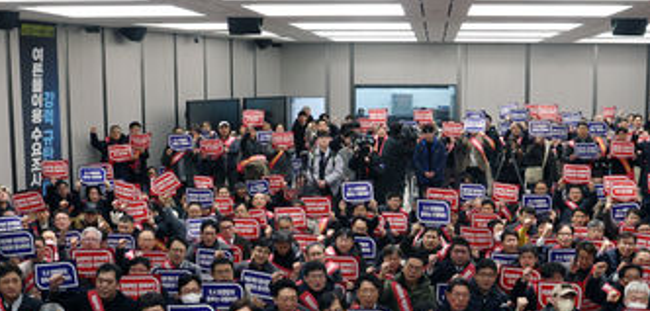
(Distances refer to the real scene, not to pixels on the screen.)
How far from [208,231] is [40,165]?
7.40 m

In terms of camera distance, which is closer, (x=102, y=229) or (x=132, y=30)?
(x=102, y=229)

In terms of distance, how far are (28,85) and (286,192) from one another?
4977mm

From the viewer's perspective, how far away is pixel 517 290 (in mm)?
8610

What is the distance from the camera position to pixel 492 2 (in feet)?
38.6

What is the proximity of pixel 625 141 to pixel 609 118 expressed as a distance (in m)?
7.01

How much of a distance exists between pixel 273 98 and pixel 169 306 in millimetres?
17485

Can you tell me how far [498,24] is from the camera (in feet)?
52.6

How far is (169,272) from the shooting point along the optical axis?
8.45 meters

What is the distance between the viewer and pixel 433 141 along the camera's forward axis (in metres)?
14.6

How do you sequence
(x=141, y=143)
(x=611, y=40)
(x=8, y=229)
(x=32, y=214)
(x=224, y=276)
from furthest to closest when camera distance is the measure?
1. (x=611, y=40)
2. (x=141, y=143)
3. (x=32, y=214)
4. (x=8, y=229)
5. (x=224, y=276)

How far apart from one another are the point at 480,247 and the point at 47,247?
178 inches

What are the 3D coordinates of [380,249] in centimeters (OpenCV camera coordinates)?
(62, 105, 1051)

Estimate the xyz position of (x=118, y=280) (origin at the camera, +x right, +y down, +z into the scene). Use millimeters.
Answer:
(-1774, 1088, 8315)

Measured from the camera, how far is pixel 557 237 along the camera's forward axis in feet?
31.9

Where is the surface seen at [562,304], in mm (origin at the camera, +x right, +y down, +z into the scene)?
(1879, 1173, 7298)

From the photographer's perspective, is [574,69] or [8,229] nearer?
[8,229]

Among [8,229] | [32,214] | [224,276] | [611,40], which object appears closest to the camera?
[224,276]

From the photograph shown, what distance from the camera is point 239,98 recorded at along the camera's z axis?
24.4m

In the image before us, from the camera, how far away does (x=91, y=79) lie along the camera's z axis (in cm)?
1763

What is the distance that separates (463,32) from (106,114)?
7.08 m

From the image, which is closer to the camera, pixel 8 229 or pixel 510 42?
pixel 8 229

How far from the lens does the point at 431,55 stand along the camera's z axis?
87.6ft
